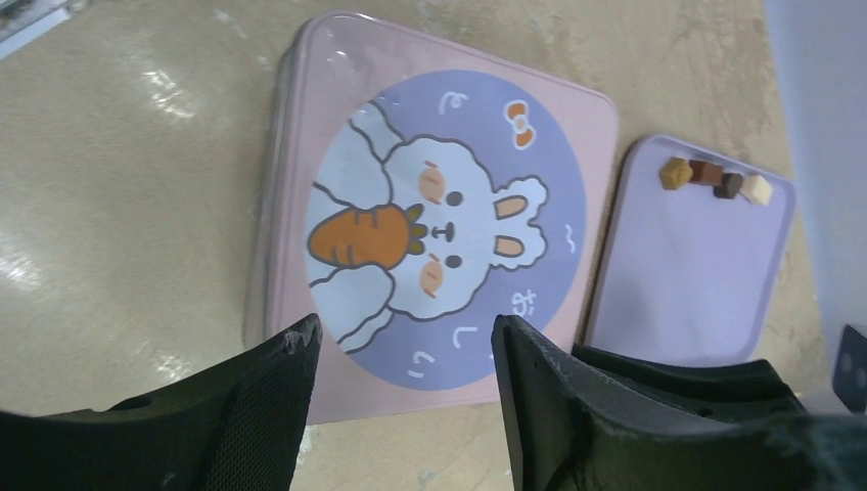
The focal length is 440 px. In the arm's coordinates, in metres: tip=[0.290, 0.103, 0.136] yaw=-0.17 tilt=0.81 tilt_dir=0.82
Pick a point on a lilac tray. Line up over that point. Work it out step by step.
Lilac tray: at (696, 244)
Going straight down, the gripper lands at: (351, 281)
Error right in the picture ~ 0.376 m
Error up in the picture ~ -0.021 m (measured in the arm's xy plane; from this camera angle, the point appears above the landing spot)
Picture right, in the arm's axes = (cos(yaw), sin(yaw)) = (cos(-0.17), sin(-0.17)) = (0.986, -0.169)
Picture up, in the arm's axes = (-sin(yaw), cos(yaw)) = (0.169, 0.986)
Move = error right * picture right + error up * picture up = 0.376 * (0.986, -0.169) + (-0.021) * (0.169, 0.986) = (0.367, -0.084) m
Target = tip + move = (0.290, 0.103) + (0.367, -0.084) = (0.657, 0.019) m
Distance to move = sqrt(0.367**2 + (-0.084)**2) = 0.376 m
Lined up before the move (within 0.02 m)? 0.376 >= 0.02, so no
